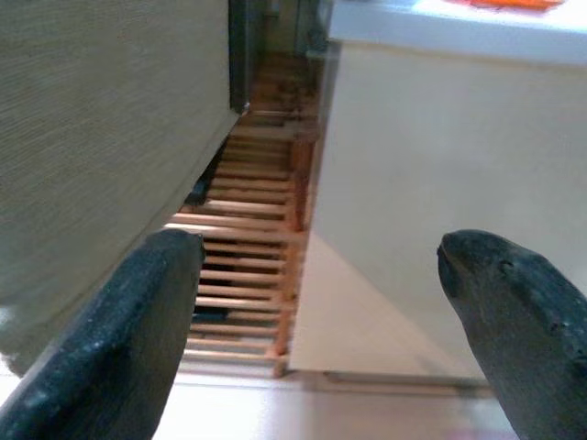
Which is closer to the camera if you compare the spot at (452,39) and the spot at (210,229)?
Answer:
spot at (452,39)
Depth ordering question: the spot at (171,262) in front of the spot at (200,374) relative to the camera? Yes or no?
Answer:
Yes
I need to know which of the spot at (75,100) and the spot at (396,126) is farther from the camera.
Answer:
spot at (396,126)
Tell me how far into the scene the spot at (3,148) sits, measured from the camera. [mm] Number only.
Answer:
142
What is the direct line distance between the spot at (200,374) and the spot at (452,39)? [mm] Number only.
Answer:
813
